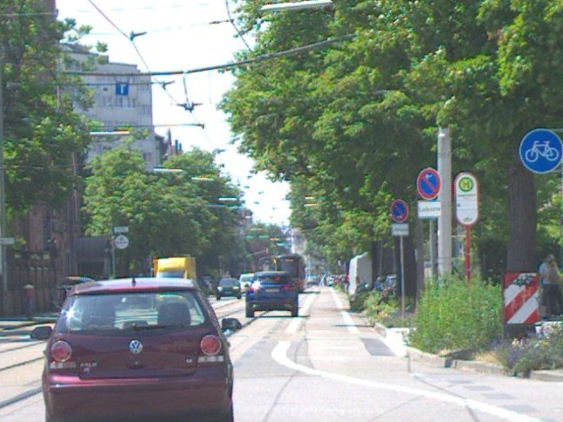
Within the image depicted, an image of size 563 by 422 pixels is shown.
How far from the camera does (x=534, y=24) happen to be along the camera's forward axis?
42.0 metres

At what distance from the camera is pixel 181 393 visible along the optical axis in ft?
79.4

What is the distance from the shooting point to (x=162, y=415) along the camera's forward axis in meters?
24.3

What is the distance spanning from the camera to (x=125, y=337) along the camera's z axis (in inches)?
971

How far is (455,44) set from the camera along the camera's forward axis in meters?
43.3
